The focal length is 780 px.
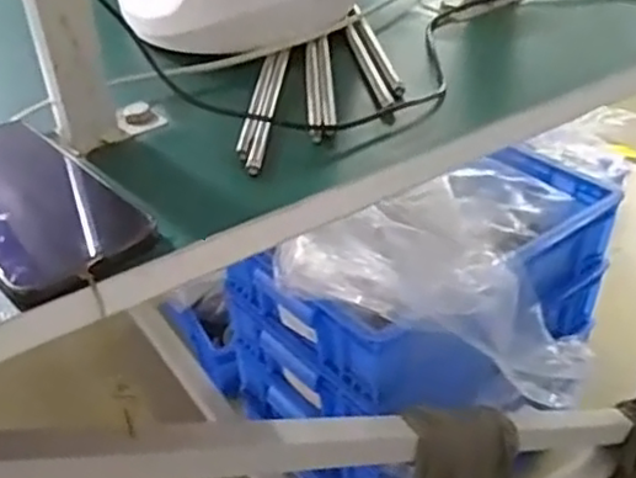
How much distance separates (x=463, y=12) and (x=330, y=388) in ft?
1.601

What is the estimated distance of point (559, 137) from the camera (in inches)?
65.39

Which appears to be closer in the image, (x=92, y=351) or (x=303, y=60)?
(x=303, y=60)

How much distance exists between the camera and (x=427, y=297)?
865 millimetres

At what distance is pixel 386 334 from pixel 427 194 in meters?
0.278

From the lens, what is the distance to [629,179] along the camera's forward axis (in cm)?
168.7

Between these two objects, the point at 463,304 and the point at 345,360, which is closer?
the point at 463,304

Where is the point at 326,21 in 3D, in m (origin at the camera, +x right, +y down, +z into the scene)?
(0.004, -0.151, 0.556)

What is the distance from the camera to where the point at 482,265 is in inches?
33.66

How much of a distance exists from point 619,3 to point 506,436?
40.4 centimetres

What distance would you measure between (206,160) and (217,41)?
0.372 ft

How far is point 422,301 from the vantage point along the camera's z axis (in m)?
0.864

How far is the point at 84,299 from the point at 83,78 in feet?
0.496

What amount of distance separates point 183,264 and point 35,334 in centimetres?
7.5

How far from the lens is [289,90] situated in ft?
1.632

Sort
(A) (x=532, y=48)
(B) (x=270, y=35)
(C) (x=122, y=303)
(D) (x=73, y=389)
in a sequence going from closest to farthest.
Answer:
1. (C) (x=122, y=303)
2. (B) (x=270, y=35)
3. (A) (x=532, y=48)
4. (D) (x=73, y=389)

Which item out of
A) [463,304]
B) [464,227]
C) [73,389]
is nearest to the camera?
[463,304]

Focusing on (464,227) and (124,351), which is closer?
(464,227)

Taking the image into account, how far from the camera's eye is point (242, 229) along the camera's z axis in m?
0.373

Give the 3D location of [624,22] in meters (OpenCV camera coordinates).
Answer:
(0.225, -0.160, 0.622)

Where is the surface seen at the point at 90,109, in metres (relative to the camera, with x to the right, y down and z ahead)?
(-0.133, -0.075, 0.443)

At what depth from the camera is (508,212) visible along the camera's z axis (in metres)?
1.006

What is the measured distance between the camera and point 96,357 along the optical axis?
122.2 cm
